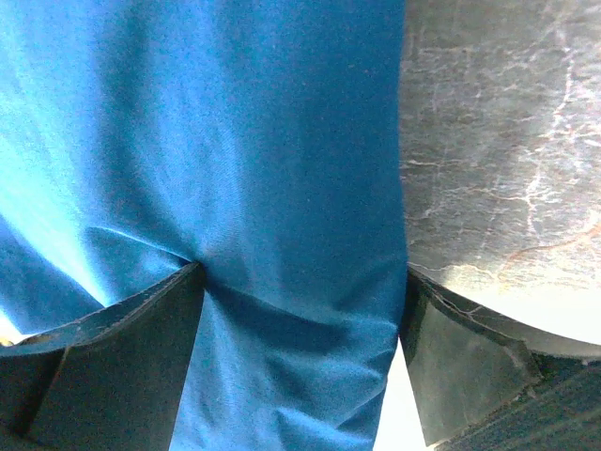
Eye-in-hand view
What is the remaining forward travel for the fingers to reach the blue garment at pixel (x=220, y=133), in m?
0.013 meters
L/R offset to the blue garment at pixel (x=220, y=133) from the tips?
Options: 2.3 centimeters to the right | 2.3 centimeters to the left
2.3 centimeters to the left
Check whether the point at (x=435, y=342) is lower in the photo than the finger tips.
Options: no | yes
yes
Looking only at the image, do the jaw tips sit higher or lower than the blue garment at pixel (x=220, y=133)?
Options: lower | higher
lower
